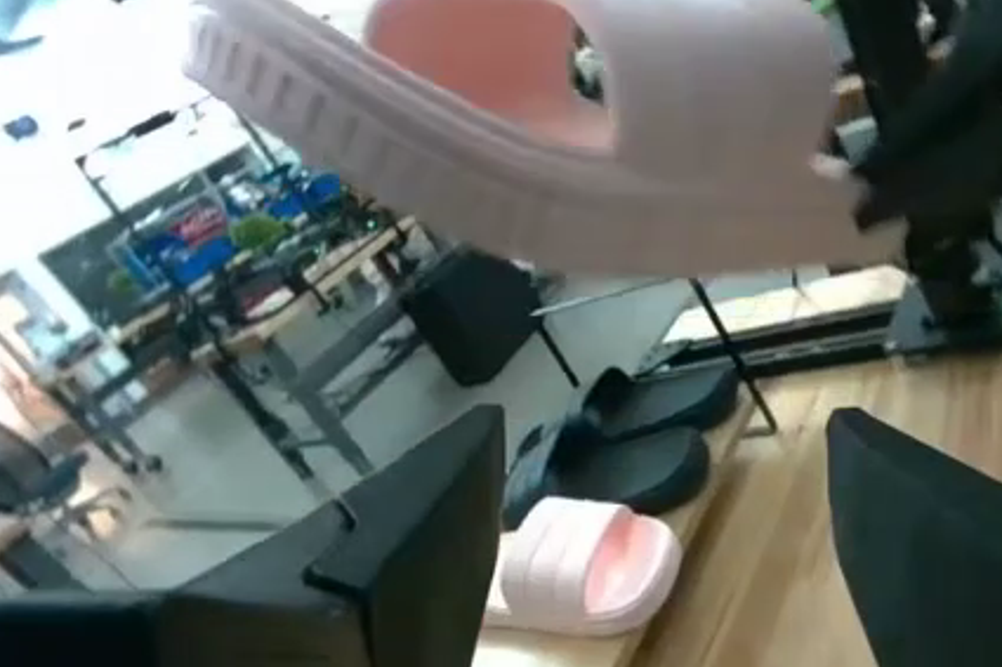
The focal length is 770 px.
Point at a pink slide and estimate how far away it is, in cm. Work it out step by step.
Pixel: (590, 557)
Opposite edges: (577, 636), (592, 502)
Span in the image = sqrt((592 - 577)^2 + (636 - 502)^2) = 135 px
Actual span: about 9.7 cm
Depth = focal length * actual span / span in the image = 770 * 9.7 / 135 = 55.3 cm
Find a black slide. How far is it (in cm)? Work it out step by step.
Pixel: (642, 404)
Opposite edges: (583, 404), (734, 401)
Span in the image = sqrt((734 - 583)^2 + (404 - 401)^2) = 151 px
Actual span: about 14.9 cm
Depth = focal length * actual span / span in the image = 770 * 14.9 / 151 = 76.0 cm
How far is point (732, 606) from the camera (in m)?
0.572
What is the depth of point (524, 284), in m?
4.149
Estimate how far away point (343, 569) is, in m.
0.063
